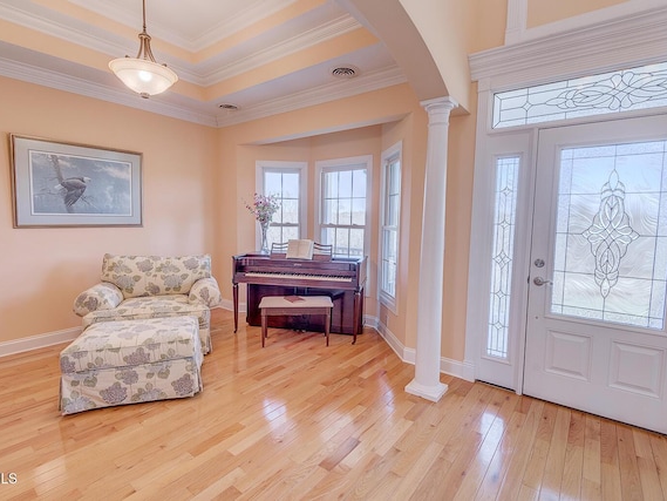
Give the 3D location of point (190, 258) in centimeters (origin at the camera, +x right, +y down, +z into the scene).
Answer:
(-165, 9, 382)

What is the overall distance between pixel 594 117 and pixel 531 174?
19.2 inches

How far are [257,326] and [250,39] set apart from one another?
10.2ft

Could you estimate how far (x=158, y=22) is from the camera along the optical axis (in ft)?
10.5

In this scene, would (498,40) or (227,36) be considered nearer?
(498,40)

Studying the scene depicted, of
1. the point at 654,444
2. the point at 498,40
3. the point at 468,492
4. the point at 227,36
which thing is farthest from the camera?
the point at 227,36

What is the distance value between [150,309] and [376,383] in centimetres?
221

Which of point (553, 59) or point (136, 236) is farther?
point (136, 236)

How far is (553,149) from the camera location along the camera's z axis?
240 cm

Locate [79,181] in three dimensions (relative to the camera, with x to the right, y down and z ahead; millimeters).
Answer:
(-2685, -729, 3495)

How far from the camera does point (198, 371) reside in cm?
252

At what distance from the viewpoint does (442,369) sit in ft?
9.67

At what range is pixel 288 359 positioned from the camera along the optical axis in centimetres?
319

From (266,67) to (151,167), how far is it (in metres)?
1.90

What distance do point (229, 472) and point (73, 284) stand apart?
300 centimetres

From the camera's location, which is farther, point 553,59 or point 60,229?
point 60,229

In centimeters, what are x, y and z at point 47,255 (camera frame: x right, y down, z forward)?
(-292, 5, 338)

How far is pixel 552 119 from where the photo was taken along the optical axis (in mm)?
2425

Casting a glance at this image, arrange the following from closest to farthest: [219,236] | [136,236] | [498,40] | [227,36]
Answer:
1. [498,40]
2. [227,36]
3. [136,236]
4. [219,236]

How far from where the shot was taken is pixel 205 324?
3233mm

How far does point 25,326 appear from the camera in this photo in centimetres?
329

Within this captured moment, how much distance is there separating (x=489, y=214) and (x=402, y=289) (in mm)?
1069

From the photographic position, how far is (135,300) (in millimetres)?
3374
